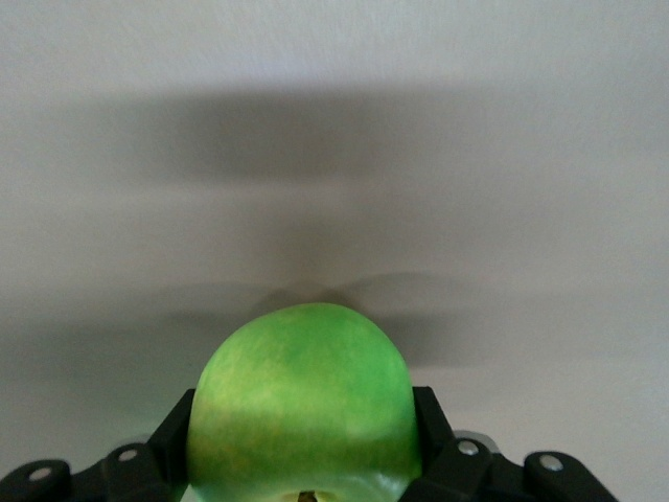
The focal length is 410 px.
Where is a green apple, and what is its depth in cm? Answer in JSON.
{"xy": [303, 417], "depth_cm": 11.1}
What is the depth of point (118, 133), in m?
0.146
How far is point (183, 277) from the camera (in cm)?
17.5
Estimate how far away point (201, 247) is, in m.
0.167
